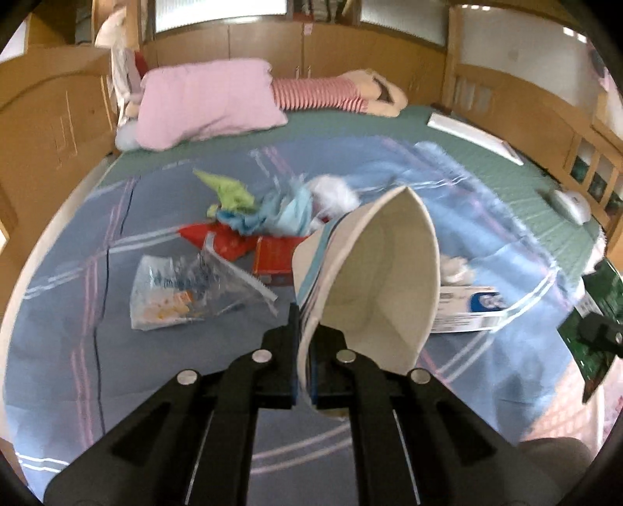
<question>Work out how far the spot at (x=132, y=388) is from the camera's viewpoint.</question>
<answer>159 millimeters</answer>
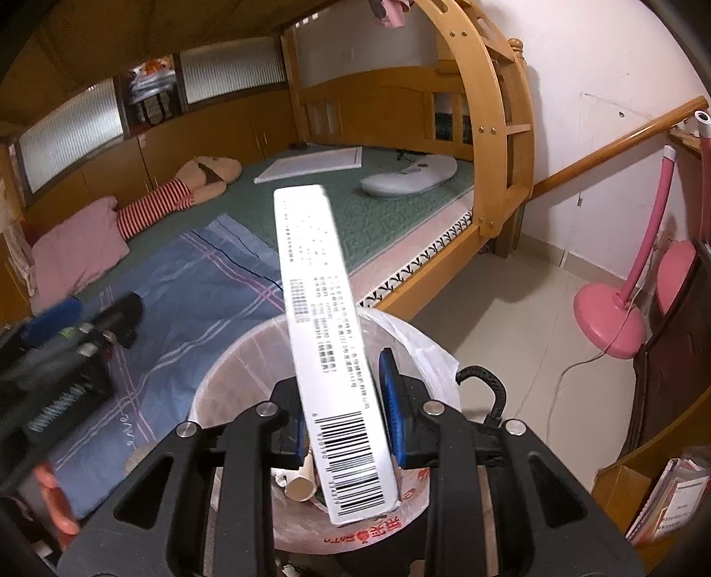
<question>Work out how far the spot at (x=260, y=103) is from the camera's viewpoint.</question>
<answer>1413 millimeters</answer>
